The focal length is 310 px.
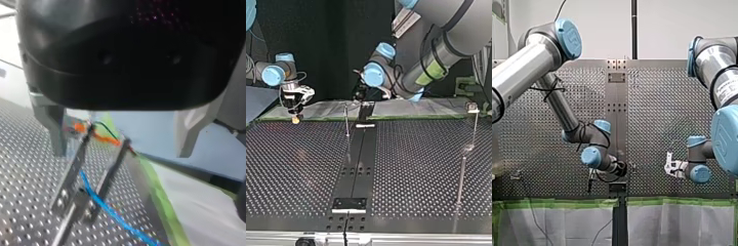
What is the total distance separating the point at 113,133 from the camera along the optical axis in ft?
2.99

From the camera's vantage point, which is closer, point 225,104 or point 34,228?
point 34,228

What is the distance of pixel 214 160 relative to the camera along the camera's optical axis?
1.03 m

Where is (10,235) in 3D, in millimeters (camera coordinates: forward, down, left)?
(314, 117, 116)

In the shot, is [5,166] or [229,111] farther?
[229,111]

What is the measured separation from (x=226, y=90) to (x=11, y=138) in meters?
1.03

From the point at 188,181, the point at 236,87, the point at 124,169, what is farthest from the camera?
the point at 236,87

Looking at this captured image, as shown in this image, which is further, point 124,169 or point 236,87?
point 236,87

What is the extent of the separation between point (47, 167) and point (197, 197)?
395mm

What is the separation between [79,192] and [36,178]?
280 mm

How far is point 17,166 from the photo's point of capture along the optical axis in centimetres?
46.8

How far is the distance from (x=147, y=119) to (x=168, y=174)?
15.71 inches

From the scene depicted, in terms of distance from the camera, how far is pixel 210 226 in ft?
2.02

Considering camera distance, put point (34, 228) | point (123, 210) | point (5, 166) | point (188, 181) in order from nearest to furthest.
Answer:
point (34, 228), point (5, 166), point (123, 210), point (188, 181)

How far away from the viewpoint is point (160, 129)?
1.13 metres

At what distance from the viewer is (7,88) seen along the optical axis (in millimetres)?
1220

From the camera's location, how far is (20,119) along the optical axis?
691 mm

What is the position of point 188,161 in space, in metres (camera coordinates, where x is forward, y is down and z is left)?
(0.955, 0.116, -0.195)

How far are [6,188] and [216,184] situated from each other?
0.72 metres

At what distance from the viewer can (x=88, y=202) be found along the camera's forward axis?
0.663 feet

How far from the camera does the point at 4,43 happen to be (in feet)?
3.96

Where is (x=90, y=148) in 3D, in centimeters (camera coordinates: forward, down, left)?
(72.6, 5.9, 7.6)

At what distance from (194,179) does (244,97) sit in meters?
0.58
